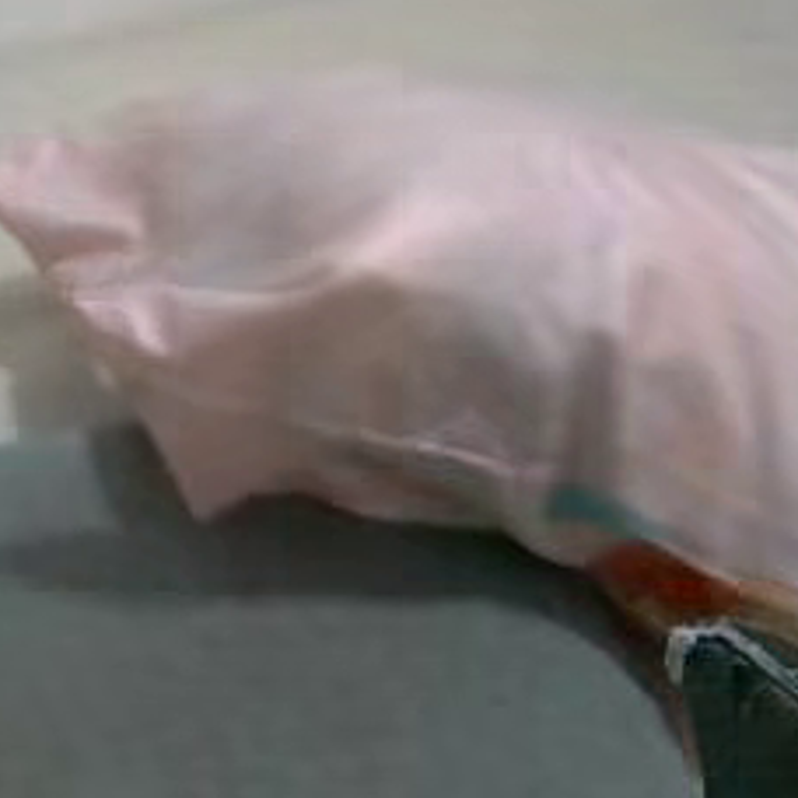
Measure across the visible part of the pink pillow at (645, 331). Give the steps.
Physical size ≈ 14.0 cm
Opposite edges: (611, 583), (673, 136)
Size in pixels = √((673 − 611)² + (583 − 136)²) = 451 px
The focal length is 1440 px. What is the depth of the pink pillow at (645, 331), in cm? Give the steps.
Depth = focal length × physical size ÷ size in pixels = 1440 × 14.0 ÷ 451 = 44.7 cm
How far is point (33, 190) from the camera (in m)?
0.65
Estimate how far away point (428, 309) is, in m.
0.35
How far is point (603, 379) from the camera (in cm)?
38.1
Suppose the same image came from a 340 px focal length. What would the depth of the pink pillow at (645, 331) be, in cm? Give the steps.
Depth = focal length × physical size ÷ size in pixels = 340 × 14.0 ÷ 451 = 10.6 cm
